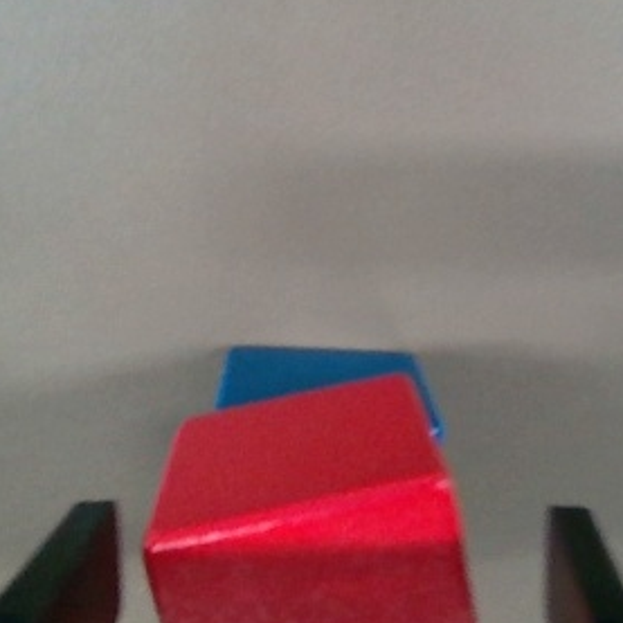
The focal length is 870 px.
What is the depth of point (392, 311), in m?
0.24
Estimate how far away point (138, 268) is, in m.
0.23
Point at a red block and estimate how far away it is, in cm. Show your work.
Location: (307, 536)
Endpoints: (158, 611), (462, 550)
Apparent span = sqrt((462 - 158)**2 + (611 - 550)**2) = 310 px
Actual span ~ 5.0 cm
Depth = focal length * actual span / apparent span = 870 * 5.0 / 310 = 14.0 cm
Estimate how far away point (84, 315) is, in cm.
22.7
